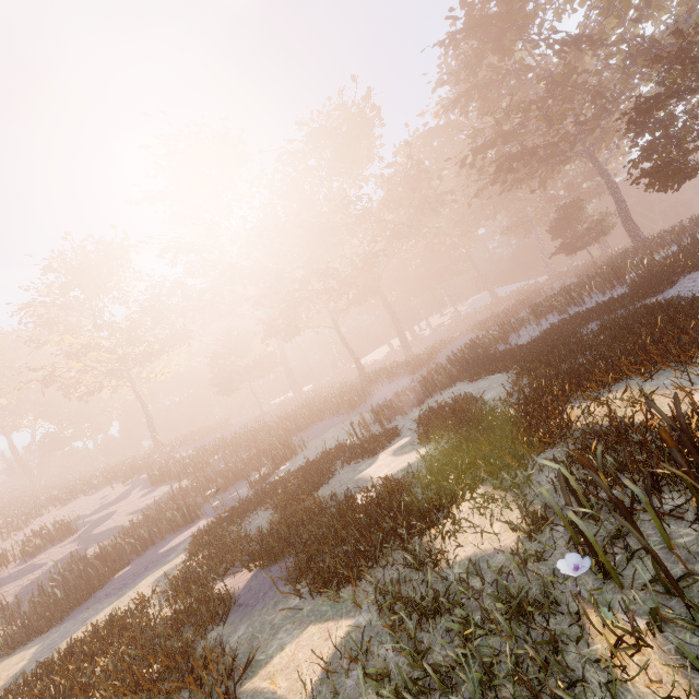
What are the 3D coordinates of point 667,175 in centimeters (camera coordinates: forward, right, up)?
(1546, 1408, 771)

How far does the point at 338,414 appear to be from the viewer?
1209 inches

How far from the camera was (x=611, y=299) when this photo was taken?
15102 mm

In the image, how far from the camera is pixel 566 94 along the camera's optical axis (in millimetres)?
26094

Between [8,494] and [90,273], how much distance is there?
175ft

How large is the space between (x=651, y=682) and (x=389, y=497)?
596 cm

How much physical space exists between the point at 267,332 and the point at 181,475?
19179 millimetres

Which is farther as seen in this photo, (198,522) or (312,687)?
(198,522)

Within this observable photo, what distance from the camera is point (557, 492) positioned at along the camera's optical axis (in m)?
5.25

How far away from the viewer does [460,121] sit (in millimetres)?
47844

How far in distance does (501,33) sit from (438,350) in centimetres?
2883

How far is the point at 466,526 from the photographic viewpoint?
5.39 metres

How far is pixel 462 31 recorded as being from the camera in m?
27.6

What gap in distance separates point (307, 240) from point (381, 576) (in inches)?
1511

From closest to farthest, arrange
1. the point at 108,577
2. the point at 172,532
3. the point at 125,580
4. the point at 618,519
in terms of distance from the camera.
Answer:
the point at 618,519 → the point at 125,580 → the point at 108,577 → the point at 172,532

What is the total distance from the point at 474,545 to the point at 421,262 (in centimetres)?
7114

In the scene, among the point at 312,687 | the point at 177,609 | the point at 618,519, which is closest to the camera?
the point at 618,519

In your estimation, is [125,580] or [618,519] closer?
[618,519]

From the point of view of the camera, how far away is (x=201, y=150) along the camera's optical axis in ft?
154

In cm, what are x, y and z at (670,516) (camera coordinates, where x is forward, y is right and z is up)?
(372, 341, -177)

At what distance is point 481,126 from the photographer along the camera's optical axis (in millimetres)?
49875

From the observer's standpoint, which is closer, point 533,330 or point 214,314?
point 533,330

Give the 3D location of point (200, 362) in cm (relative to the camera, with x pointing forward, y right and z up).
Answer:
(7112, -3034, -256)
